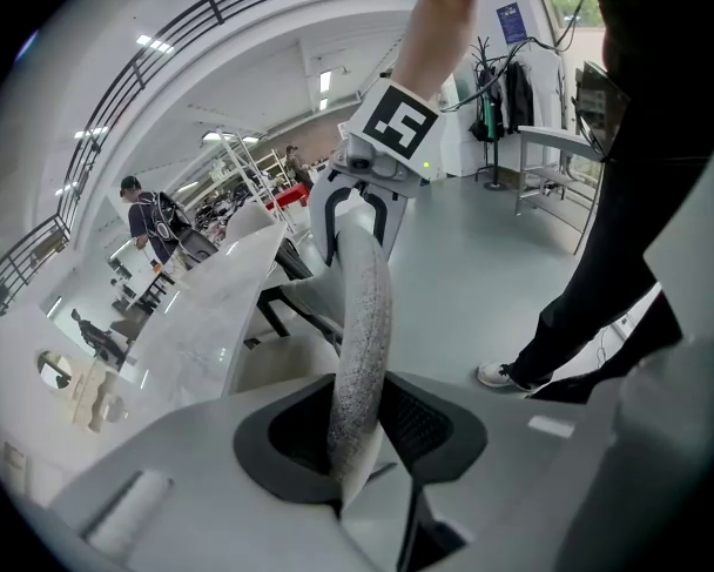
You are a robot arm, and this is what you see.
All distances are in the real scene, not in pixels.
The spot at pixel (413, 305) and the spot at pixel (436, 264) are 42.6 centimeters apart.
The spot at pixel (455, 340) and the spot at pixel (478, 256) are 74.1 centimeters apart.
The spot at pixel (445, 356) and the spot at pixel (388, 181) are 95.3 centimeters apart.
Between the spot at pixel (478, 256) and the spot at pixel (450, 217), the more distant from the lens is the spot at pixel (450, 217).
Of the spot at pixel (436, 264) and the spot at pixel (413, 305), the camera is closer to the spot at pixel (413, 305).
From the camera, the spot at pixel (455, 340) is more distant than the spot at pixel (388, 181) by 71.5 centimeters.
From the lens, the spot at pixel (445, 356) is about 86.1 centimeters away.
